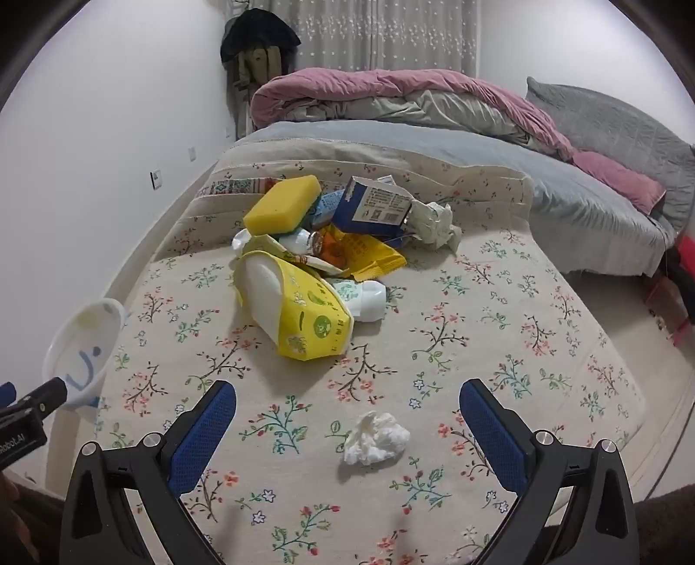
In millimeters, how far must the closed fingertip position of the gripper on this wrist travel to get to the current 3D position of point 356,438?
65

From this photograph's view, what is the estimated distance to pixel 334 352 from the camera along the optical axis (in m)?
0.21

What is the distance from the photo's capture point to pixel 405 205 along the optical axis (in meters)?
0.29

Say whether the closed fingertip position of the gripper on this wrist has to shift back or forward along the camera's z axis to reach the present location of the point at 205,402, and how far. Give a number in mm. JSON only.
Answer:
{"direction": "back", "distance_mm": 41}

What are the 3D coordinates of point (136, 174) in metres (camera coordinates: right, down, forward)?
(-0.885, -0.549, 0.748)

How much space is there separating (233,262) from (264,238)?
12.3 cm

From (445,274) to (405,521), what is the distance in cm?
26.3

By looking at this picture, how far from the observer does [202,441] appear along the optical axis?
75mm

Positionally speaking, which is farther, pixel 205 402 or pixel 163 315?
pixel 163 315

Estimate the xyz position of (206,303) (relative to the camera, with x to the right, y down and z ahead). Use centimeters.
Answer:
(-15.7, -0.3, 26.6)

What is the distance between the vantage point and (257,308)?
0.733ft

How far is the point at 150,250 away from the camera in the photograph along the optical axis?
2.975 feet

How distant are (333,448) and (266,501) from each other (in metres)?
0.06

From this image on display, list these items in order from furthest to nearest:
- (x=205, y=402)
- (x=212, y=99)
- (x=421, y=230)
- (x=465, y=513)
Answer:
(x=212, y=99)
(x=421, y=230)
(x=465, y=513)
(x=205, y=402)

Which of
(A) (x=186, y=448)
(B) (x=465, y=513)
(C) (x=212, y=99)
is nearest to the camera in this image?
(A) (x=186, y=448)

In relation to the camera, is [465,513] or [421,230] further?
[421,230]

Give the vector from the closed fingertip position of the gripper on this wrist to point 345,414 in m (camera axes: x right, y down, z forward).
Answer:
(-0.004, 0.044, 0.059)

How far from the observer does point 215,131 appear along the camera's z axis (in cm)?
159.5

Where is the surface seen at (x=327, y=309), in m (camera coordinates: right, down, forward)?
(-0.016, 0.003, 0.207)

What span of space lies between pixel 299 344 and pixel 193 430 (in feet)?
0.38

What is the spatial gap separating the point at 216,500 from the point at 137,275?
1.04 metres

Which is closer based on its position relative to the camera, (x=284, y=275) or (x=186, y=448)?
(x=186, y=448)

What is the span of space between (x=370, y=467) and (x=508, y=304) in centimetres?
23.4

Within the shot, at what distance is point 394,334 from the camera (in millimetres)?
242

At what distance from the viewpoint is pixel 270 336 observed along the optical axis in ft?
0.74

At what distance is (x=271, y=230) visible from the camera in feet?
0.84

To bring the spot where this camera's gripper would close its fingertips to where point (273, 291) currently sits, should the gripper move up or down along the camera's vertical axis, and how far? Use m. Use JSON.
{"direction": "up", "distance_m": 0.047}
